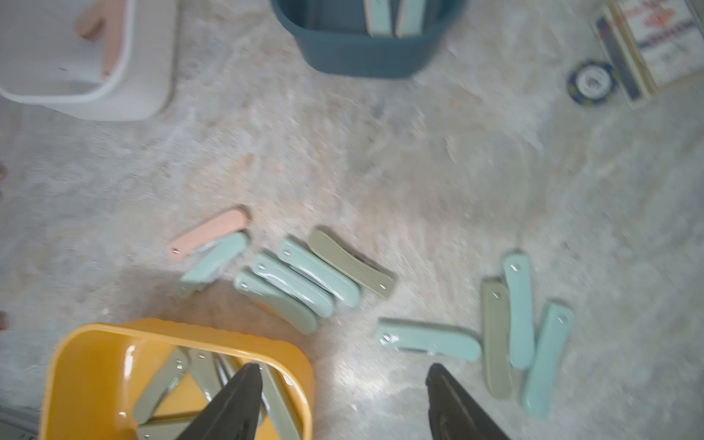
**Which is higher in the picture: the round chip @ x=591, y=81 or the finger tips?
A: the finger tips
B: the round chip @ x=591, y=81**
B

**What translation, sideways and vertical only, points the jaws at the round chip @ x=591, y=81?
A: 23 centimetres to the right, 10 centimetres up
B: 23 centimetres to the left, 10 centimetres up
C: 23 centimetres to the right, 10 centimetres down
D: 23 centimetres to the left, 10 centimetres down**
A

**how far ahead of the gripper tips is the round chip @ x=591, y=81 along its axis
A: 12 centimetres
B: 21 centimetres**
B

